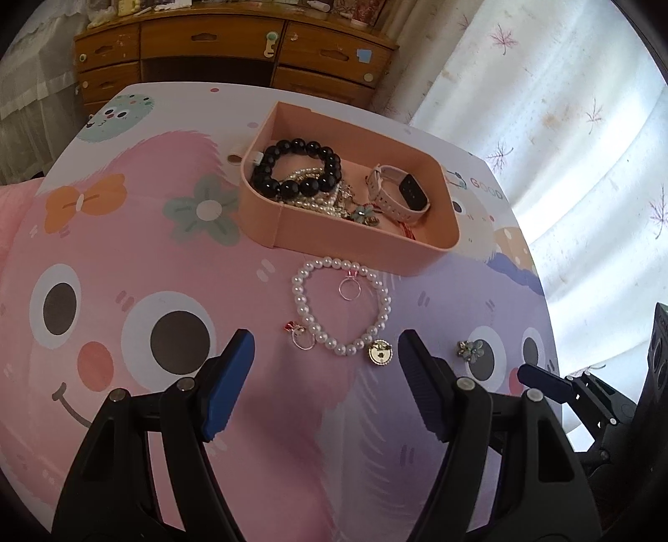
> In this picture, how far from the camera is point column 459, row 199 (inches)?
I'd estimate 11.8 in.
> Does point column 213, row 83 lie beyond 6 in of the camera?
Yes.
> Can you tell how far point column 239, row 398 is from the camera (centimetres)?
It's roughly 13.1 cm from the lens.
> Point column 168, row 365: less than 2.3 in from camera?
No.
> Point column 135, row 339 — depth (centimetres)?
It's about 12.4 cm away.
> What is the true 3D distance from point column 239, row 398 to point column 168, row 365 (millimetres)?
approx 48 mm
